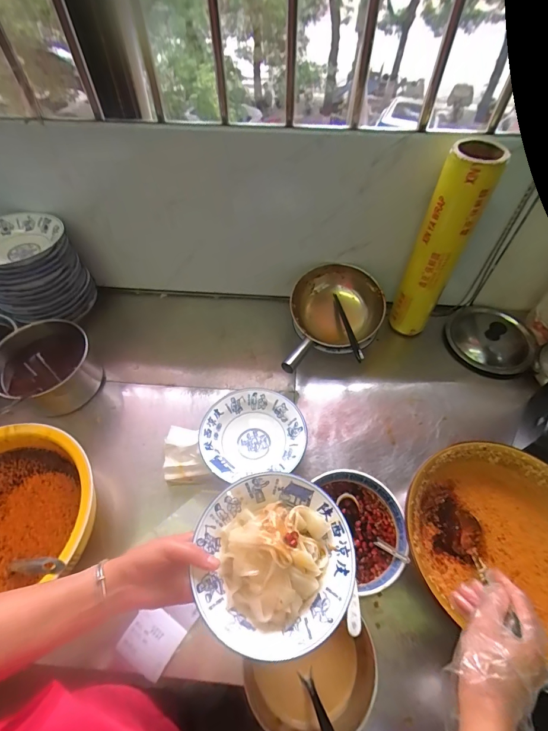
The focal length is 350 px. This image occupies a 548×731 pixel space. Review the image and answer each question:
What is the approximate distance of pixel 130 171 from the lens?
2.242ft

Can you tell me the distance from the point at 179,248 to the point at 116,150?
0.880ft

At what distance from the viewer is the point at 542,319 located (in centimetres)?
79.7

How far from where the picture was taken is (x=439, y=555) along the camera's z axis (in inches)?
21.89

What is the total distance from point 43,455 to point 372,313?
71.9 centimetres

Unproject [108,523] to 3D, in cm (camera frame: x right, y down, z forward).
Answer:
(-31.5, 29.9, 66.6)

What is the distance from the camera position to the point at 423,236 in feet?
2.168

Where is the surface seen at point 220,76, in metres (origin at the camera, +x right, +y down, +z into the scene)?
(-0.082, -0.444, 0.538)

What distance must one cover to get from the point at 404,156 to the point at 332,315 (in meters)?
0.343

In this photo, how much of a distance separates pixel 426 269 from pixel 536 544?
0.510 meters

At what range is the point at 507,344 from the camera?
0.819 meters

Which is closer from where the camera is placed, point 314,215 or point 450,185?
point 450,185

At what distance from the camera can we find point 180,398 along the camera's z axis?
78.4cm

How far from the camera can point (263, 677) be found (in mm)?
503

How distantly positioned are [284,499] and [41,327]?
2.103ft

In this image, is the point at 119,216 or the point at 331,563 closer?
the point at 331,563

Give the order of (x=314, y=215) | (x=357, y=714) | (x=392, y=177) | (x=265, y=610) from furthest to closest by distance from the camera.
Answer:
(x=314, y=215)
(x=392, y=177)
(x=357, y=714)
(x=265, y=610)

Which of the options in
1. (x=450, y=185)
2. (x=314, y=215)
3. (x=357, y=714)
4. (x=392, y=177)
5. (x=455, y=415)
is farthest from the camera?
(x=455, y=415)

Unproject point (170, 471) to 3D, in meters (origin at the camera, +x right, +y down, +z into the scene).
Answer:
(-0.192, 0.197, 0.652)

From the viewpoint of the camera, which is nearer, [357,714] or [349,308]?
[357,714]

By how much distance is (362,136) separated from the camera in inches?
23.26

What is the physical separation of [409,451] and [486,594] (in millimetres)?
314

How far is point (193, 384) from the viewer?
803 mm
